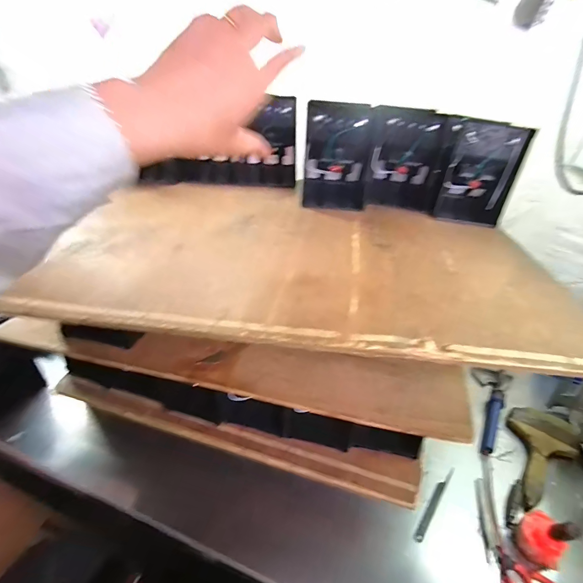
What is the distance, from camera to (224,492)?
52.8cm

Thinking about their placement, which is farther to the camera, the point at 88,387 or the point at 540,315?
the point at 88,387

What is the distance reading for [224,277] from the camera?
0.324 meters

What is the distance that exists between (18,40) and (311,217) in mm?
1317

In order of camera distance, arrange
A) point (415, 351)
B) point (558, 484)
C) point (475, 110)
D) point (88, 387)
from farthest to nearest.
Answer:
point (475, 110), point (88, 387), point (558, 484), point (415, 351)

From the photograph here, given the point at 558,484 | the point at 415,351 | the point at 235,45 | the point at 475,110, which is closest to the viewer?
the point at 415,351

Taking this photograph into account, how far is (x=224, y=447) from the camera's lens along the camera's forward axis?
475mm

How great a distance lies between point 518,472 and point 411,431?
0.870 feet

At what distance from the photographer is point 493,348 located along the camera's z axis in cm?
24.3

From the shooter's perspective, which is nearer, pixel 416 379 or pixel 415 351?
pixel 415 351

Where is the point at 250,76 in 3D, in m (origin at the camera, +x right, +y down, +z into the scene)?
(-0.029, -0.157, 0.266)

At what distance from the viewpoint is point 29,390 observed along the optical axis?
1.823ft

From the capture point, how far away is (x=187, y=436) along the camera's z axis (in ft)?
1.613

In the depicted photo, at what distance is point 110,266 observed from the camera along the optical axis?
0.336 meters

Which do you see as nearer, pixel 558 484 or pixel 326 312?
pixel 326 312

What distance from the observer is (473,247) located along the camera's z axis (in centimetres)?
41.8

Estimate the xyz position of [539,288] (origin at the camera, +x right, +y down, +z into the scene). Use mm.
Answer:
(262, -1, 329)

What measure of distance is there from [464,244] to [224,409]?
1.390ft

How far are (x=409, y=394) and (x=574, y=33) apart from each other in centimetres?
69.3

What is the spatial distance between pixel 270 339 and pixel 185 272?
0.123 metres

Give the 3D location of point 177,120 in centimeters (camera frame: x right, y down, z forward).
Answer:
(-7.5, -11.3, 24.1)

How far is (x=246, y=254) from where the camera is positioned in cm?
36.7

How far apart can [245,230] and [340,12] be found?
571 millimetres
